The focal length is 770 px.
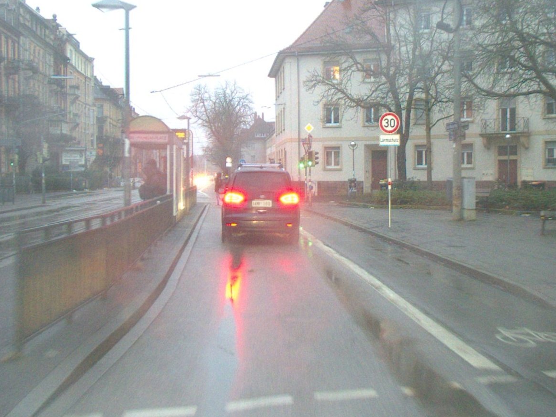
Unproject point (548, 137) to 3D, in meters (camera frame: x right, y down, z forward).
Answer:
(17.30, -4.34, 48.82)

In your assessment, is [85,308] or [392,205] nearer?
[85,308]

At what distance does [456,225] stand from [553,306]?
12.5 metres

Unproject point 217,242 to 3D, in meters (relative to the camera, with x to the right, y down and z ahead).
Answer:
(-1.38, 0.73, 17.80)

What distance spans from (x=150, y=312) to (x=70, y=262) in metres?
1.71

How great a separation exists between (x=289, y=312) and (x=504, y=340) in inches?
96.6

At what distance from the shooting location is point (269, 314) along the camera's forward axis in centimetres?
886

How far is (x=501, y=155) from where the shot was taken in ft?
167

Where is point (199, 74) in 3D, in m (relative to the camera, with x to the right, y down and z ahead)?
(-5.81, -9.51, 57.62)

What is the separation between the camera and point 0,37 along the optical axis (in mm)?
75691

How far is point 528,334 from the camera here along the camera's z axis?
7.94 meters

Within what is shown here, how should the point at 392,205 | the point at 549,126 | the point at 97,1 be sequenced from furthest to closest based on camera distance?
the point at 549,126 > the point at 392,205 > the point at 97,1

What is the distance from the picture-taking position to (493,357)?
6964 millimetres

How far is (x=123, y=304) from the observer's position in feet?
28.4

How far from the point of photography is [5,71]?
7690cm

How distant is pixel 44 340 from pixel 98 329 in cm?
77

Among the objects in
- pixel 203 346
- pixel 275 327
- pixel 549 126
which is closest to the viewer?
pixel 203 346

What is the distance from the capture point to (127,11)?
39.7ft

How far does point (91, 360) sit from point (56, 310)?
787mm

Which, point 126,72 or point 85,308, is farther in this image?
point 126,72

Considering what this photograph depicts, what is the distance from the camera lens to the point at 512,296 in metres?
10.4

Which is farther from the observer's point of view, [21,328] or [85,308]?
[85,308]

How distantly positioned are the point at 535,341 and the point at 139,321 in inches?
159
